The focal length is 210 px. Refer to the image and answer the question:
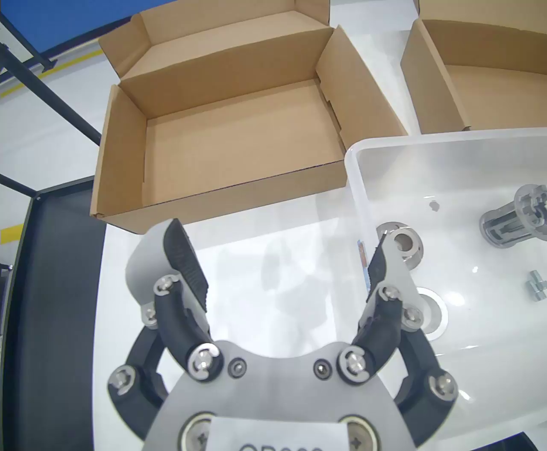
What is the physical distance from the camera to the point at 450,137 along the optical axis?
0.154 metres

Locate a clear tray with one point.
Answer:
(357,180)

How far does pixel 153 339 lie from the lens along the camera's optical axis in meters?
0.081

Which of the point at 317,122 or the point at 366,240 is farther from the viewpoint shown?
the point at 317,122

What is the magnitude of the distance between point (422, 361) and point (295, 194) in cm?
19.5

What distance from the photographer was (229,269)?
240 mm

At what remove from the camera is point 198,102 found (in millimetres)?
319

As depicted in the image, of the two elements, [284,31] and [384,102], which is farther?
[284,31]

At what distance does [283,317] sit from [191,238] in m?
0.146

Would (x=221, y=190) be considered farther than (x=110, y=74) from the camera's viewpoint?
No

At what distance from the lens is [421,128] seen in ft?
0.875

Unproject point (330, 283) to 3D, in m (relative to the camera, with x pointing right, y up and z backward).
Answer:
(0.063, -0.062, -0.220)

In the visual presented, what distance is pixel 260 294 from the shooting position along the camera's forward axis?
22.6 cm

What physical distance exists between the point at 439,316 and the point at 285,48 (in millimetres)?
381

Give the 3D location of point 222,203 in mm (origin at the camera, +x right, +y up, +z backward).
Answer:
(-55, 26, -226)

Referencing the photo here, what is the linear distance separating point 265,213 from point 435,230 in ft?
0.657

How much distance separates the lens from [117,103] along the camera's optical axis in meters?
0.264

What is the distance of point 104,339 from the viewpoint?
0.232m
